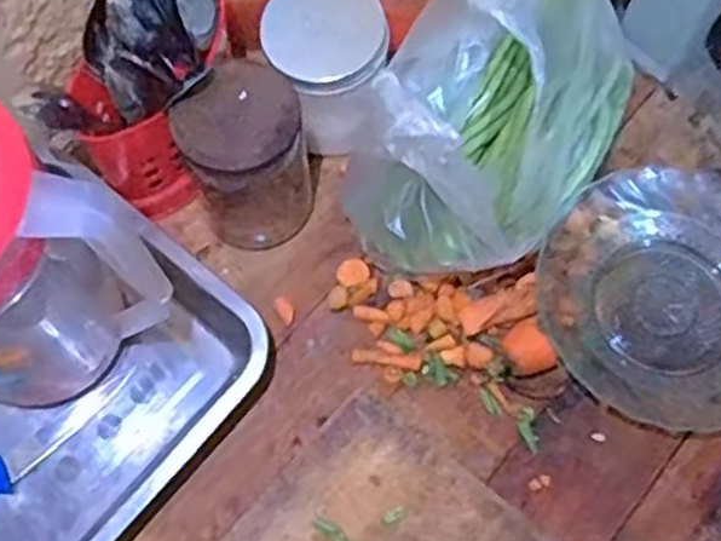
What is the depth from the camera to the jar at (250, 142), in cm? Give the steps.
Edge pixels: (212, 67), (288, 241)
True span parallel to the image plane ≈ 13.3 cm
Span in the image = √((288 - 212)² + (241 - 67)²) = 190 px
Focal length ≈ 840 px
Depth = focal length × true span / span in the image = 840 × 13.3 / 190 = 58.8 cm
